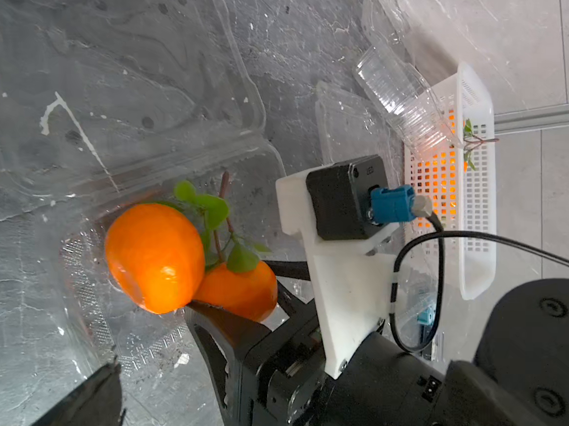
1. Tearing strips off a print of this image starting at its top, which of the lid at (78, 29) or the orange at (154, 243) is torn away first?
the lid
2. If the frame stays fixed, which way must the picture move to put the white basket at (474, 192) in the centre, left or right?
left
